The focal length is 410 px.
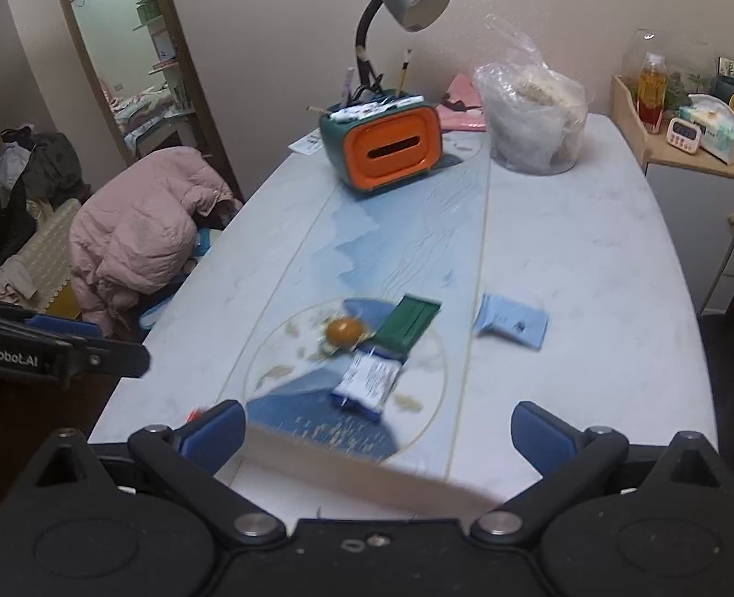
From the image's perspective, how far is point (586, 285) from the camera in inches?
19.91

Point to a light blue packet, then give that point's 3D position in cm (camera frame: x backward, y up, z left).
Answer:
(511, 322), at (-47.0, -2.8, -17.1)

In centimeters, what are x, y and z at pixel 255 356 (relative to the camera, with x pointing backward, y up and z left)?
(-53.0, -7.5, 14.8)

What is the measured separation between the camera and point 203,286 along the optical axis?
0.65m

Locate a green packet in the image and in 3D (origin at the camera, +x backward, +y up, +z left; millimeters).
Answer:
(408,323), at (-507, -30, -51)

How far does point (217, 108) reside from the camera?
49.58 inches

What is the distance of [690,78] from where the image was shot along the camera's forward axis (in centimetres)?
68.4

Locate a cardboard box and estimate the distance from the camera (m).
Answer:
[361, 478], 0.320 m

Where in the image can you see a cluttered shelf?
[723,124]

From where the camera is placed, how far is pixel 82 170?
1.69 m

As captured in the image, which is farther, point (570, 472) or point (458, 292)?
point (458, 292)

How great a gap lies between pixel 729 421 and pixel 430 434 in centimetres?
70.0

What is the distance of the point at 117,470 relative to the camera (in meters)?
0.08

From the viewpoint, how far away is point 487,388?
1.429 feet

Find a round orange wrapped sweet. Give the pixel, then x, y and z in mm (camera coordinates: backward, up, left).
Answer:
(344, 331), at (-496, -40, 27)

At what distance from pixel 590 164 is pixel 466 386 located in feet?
1.84

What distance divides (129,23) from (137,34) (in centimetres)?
13.9

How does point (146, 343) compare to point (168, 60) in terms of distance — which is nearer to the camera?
point (146, 343)

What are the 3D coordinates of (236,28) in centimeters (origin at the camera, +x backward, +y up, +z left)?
(-102.2, 82.0, 40.1)

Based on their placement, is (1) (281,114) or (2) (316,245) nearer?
(2) (316,245)

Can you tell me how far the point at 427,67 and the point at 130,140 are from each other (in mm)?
2918

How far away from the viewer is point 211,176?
3.870ft
